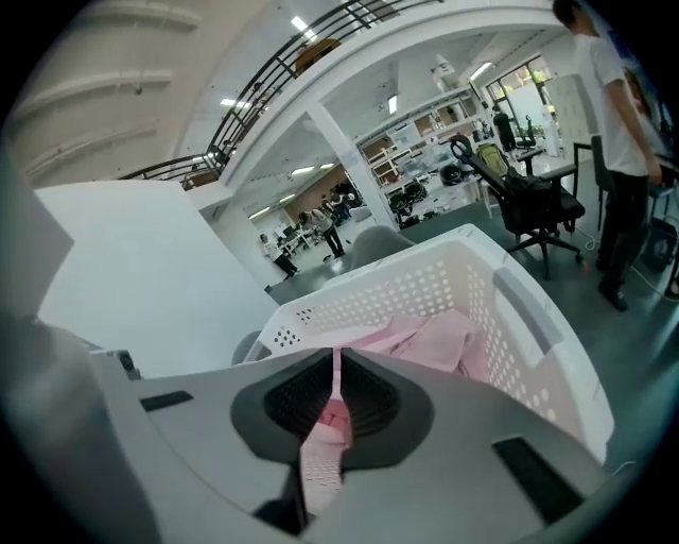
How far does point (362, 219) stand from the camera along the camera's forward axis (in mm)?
5408

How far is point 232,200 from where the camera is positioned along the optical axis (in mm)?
3048

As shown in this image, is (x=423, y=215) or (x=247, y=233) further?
(x=247, y=233)

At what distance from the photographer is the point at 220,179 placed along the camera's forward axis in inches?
100.54

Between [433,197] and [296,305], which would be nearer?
[296,305]

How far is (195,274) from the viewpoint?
2.985 feet

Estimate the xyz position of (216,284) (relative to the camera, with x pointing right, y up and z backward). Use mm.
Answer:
(-892, -115, -1027)

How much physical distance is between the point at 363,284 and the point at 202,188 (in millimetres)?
3669

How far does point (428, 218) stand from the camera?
2.356m

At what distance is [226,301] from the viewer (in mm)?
1039

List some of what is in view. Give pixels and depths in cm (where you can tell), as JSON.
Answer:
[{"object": "garment", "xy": [337, 367]}, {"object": "cloth", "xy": [435, 341], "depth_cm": 18.6}, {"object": "basket", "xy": [520, 320]}]

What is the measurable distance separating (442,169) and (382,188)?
3.105ft

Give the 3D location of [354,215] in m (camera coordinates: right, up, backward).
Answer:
(0.612, 1.855, -5.383)

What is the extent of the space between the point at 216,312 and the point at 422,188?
2.782 meters

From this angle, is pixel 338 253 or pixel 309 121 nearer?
pixel 309 121

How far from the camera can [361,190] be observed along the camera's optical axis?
86.11 inches

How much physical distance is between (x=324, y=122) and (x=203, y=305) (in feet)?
8.268

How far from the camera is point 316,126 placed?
238.7cm
